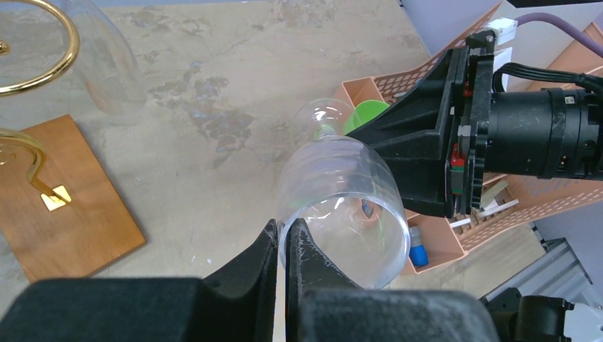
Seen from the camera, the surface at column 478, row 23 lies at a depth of 51.2 centimetres.
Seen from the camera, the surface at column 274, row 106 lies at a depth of 55.4 centimetres.
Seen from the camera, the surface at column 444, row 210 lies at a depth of 21.8 centimetres.
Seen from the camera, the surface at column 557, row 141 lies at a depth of 17.5 centimetres.
